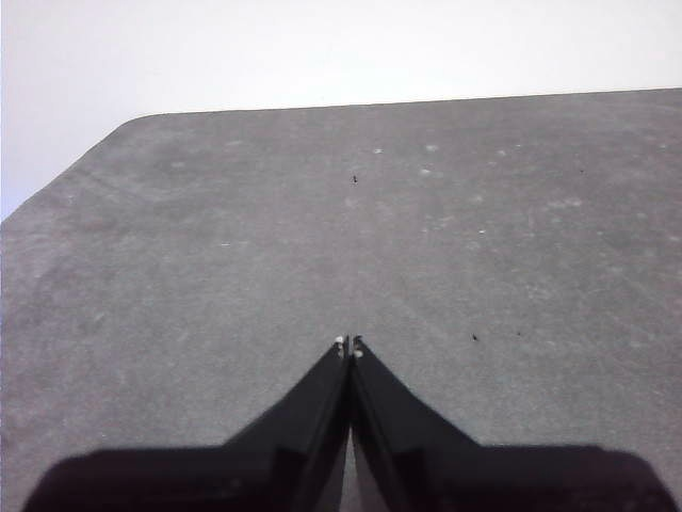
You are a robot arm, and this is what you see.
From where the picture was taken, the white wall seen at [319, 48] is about 70.7 centimetres away.
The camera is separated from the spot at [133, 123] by 73.4 centimetres.
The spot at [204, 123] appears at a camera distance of 71.5 centimetres.
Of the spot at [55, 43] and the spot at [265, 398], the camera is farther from the spot at [55, 43].
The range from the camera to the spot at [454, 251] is 39.2 centimetres.
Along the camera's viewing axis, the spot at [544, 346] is 29.8 centimetres out.
